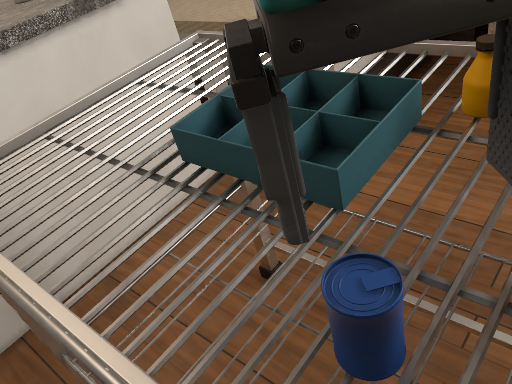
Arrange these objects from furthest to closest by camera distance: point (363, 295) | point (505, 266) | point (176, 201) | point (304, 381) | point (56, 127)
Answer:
1. point (176, 201)
2. point (505, 266)
3. point (304, 381)
4. point (56, 127)
5. point (363, 295)

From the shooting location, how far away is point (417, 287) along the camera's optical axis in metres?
1.380

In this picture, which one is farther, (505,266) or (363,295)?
(505,266)

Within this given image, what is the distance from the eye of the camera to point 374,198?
1.749 meters

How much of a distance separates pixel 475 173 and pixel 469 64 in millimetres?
2287

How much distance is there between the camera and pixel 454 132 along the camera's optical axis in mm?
546

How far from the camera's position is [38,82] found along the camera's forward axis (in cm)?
141.9

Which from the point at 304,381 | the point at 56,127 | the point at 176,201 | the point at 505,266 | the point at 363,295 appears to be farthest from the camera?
the point at 176,201

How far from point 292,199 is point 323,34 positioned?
0.072 meters

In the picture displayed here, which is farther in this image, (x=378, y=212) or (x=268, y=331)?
(x=378, y=212)

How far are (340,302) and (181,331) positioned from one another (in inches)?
49.71

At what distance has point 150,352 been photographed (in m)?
1.414

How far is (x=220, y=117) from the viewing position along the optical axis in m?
0.655

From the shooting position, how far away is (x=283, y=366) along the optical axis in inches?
50.10

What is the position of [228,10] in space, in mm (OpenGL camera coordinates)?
(-144, 949, -2305)

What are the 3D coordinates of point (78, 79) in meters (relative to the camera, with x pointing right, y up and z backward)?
(-0.611, 0.387, -1.516)

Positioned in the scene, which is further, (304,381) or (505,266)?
(505,266)

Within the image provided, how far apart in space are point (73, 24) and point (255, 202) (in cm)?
84.8

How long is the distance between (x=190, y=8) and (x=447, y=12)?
2623 millimetres

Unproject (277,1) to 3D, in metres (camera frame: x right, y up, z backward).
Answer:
(0.006, 0.055, -0.128)

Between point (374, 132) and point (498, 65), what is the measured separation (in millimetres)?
293

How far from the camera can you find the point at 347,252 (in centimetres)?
43.7

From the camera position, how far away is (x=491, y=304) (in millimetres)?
356
